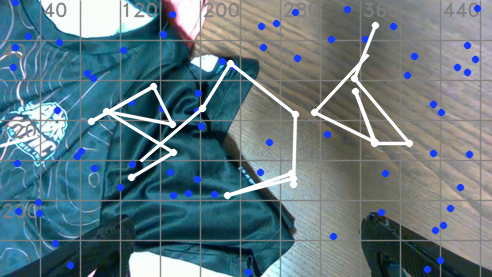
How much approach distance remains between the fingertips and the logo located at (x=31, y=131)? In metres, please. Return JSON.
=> {"value_m": 0.154}
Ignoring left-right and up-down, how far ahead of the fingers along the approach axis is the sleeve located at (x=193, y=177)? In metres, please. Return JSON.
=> {"value_m": 0.132}
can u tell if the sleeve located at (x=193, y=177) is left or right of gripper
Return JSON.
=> {"value": "left"}
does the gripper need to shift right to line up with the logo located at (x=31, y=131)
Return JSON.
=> {"value": false}
